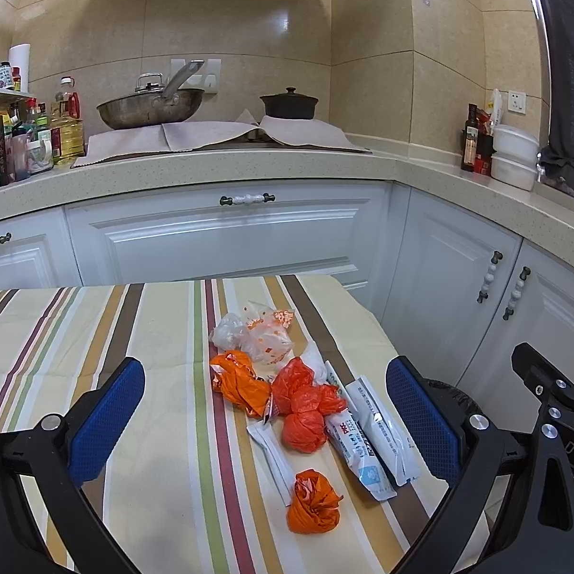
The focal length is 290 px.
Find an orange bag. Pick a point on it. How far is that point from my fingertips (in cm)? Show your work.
Where the fingertips would meet: at (266, 355), depth ≈ 13.1 cm
Orange bag: at (237, 383), depth ≈ 28.2 cm
Ahead = object depth − fingertip depth = 28.2 − 13.1 = 15.1 cm
Right of the fingertips ≈ -2.9 cm
Down from the fingertips ≈ 7.0 cm
Straight-line distance = √(ahead² + right² + down²) = √(15.1² + (-2.9)² + 7.0²) = 16.9 cm
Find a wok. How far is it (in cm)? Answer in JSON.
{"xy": [151, 109], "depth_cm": 60.4}
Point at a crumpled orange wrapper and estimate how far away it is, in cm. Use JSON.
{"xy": [313, 495], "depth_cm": 18.4}
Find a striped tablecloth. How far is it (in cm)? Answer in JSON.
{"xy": [51, 352], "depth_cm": 34.1}
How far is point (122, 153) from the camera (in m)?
0.567
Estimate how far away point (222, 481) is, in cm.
22.1
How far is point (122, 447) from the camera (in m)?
0.238
